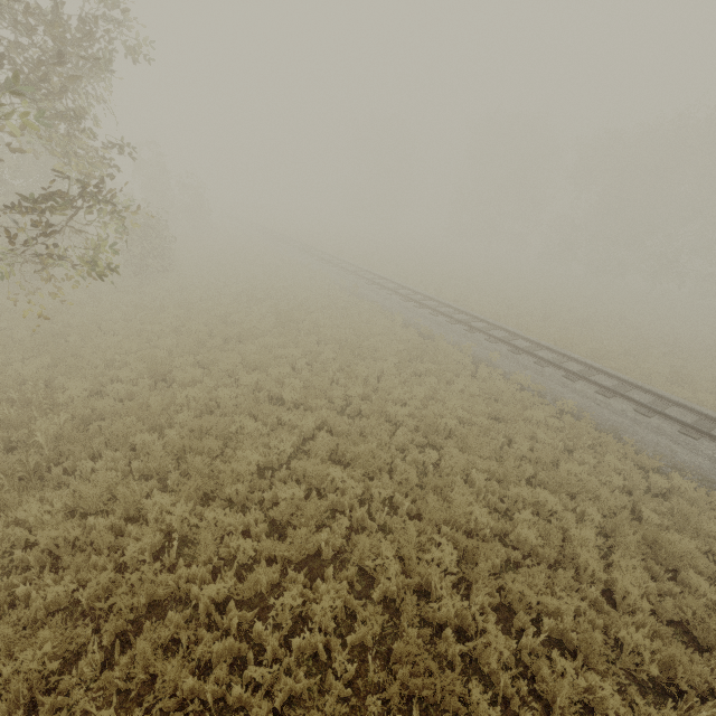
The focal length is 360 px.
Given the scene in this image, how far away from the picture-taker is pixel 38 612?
4.65 metres

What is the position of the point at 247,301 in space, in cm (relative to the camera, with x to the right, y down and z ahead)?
(-548, -281, 1781)

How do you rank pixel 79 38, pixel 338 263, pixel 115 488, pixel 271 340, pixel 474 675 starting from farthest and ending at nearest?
pixel 338 263 → pixel 271 340 → pixel 79 38 → pixel 115 488 → pixel 474 675

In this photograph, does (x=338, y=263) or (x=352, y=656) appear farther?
(x=338, y=263)

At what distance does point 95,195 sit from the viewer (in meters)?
6.74

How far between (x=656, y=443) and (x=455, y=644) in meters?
8.91

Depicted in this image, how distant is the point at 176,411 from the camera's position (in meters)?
9.30

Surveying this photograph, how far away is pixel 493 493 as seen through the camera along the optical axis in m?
8.19

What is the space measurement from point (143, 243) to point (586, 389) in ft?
67.9

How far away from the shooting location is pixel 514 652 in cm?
530

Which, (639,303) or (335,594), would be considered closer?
(335,594)

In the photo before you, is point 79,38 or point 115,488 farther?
point 79,38

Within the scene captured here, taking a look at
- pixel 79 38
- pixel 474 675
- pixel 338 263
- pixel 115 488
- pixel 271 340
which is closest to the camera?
pixel 474 675

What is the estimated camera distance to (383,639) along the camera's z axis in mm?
5258

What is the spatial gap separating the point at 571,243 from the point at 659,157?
955cm

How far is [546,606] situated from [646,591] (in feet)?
6.62

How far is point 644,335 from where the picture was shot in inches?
897

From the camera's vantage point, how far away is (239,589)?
5535 mm

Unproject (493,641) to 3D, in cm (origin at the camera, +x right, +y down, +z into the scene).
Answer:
(184, 384, 484)

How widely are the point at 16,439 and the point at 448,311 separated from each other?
1755 centimetres
